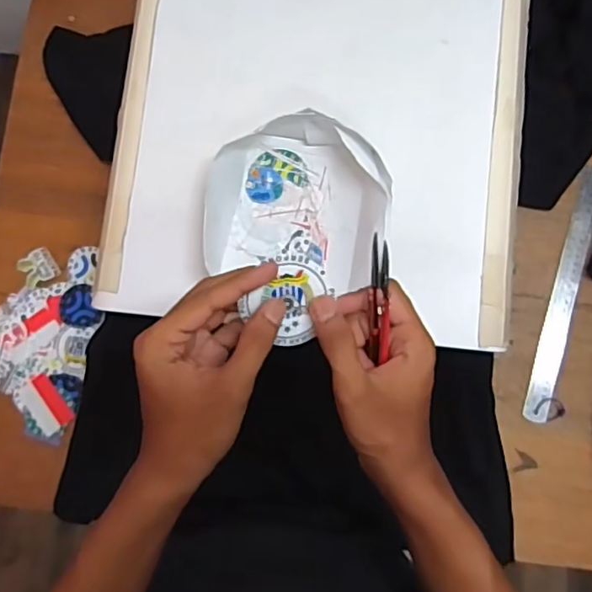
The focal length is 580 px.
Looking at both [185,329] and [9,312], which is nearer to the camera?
[185,329]

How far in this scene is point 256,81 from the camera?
0.580 metres

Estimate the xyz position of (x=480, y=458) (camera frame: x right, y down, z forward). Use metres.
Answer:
(0.208, 0.181, 0.674)

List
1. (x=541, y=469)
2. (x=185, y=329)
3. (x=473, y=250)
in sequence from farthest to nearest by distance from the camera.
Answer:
(x=541, y=469) > (x=473, y=250) > (x=185, y=329)

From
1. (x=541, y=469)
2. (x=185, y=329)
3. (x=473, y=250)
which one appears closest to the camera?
(x=185, y=329)

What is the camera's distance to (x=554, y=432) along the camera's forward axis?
70.5 centimetres

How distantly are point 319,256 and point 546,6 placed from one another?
449 mm

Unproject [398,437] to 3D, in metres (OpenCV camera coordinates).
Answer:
(0.065, 0.088, 0.377)

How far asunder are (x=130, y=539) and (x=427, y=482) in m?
0.187

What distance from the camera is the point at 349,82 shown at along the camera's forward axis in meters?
0.571

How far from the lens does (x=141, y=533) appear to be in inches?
14.45

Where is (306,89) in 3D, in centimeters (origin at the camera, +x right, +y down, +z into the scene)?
(1.1, -21.2, 57.7)

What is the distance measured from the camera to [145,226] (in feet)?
1.857

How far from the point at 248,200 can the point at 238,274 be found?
0.205m

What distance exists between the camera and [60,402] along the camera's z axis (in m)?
0.700

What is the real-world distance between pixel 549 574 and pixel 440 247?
1200mm

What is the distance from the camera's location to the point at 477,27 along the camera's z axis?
562mm

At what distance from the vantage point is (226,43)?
0.579 metres

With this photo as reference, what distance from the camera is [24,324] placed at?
0.705 metres

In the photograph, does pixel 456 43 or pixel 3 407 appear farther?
pixel 3 407

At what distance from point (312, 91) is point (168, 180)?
171 mm

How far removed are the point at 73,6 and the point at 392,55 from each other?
46.3 cm

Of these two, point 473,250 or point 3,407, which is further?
point 3,407
